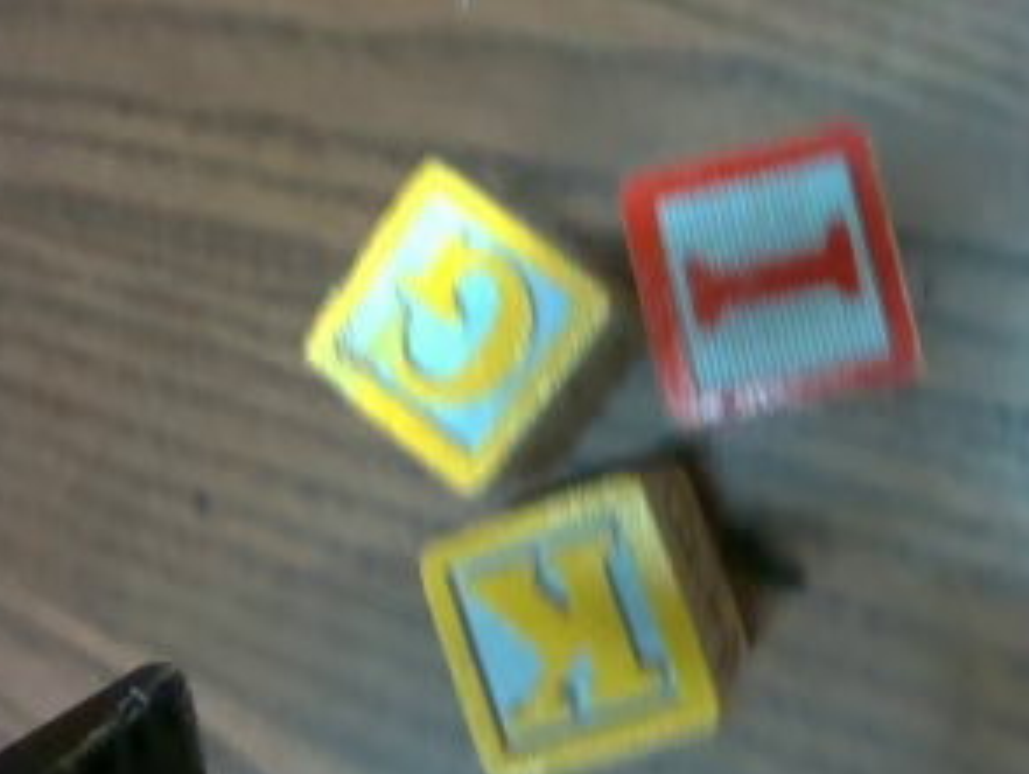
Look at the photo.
Camera directions only: what left/right, up/down and forward/back move takes the small wooden block at x=582, y=597 to the yellow block at x=463, y=316? [inches] Use signs: + is left and down and forward. Return JSON. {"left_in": 0.6, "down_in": -1.3, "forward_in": 0.2}
Is the yellow block at x=463, y=316 less broad than 2 in? Return JSON. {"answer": true}
